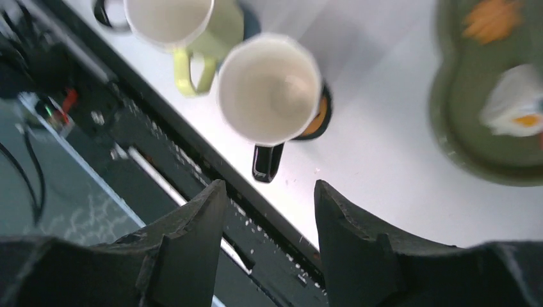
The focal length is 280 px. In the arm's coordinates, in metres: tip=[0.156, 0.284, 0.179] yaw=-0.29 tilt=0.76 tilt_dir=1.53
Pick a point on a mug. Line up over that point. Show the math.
Mug: at (191, 27)
Spot straight below the gripper: (307, 142)
Gap right in the picture ≈ -0.090 m
Gap up in the picture ≈ 0.110 m
Picture right, in the arm's axes = (cos(yaw), sin(yaw)) = (cos(-0.29), sin(-0.29)) = (0.958, -0.286)
Picture up, in the arm's axes = (-sin(yaw), cos(yaw)) = (0.286, 0.958)
Move = gap right × picture right + gap up × picture up = -0.090 × (0.958, -0.286) + 0.110 × (0.286, 0.958) = (-0.055, 0.131) m
New position = tip + move = (0.156, 0.284) + (-0.055, 0.131) = (0.101, 0.415) m
Length of the move = √((-0.055)² + 0.131²) = 0.142 m
Lined up before moving (within 0.02 m)? 0.142 ≥ 0.02, so no
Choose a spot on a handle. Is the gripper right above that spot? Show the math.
Handle: at (266, 158)
Spot straight below the gripper: (307, 142)
Gap right in the picture ≈ -0.024 m
Gap up in the picture ≈ -0.001 m
Picture right, in the arm's axes = (cos(yaw), sin(yaw)) = (cos(-0.29), sin(-0.29)) = (0.958, -0.286)
Picture up, in the arm's axes = (-sin(yaw), cos(yaw)) = (0.286, 0.958)
Move = gap right × picture right + gap up × picture up = -0.024 × (0.958, -0.286) + (-0.001) × (0.286, 0.958) = (-0.023, 0.006) m
New position = tip + move = (0.156, 0.284) + (-0.023, 0.006) = (0.133, 0.290) m
Length of the move = √((-0.023)² + 0.006²) = 0.024 m
Lined up (within 0.02 m)? 0.024 ≥ 0.02, so no
